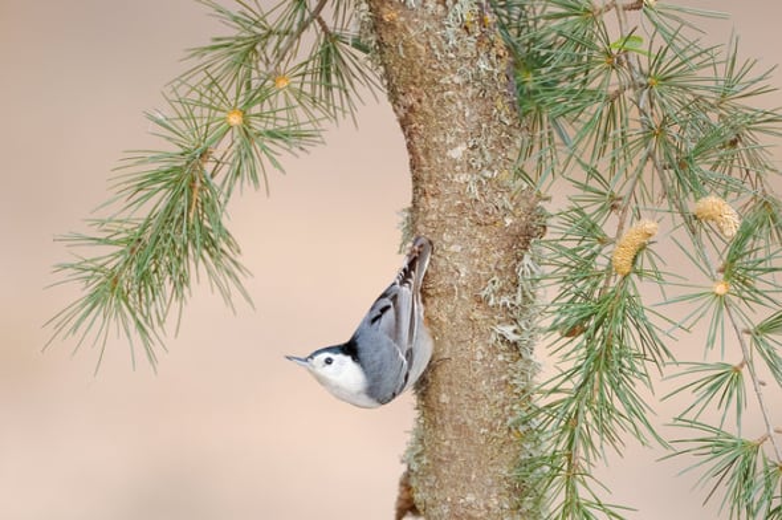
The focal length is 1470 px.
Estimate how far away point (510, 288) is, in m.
0.960
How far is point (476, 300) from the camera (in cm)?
96.3
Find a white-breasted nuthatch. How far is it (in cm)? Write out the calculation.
Position in the image: (381, 342)
Endpoints: (342, 399), (431, 243)
Size in pixels = √((431 - 342)² + (399 - 243)²) = 180 px
Actual size ≈ 12.6 cm
Depth = focal length · actual size / size in pixels = 1470 · 12.6 / 180 = 102.9 cm
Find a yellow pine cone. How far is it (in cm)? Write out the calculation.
Position in the image: (632, 246)
Endpoints: (614, 269), (650, 220)
Size in pixels = √((650 - 614)² + (269 - 220)²) = 61 px
Actual size ≈ 3.5 cm
Depth = focal length · actual size / size in pixels = 1470 · 3.5 / 61 = 84.3 cm
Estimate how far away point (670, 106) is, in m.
0.892
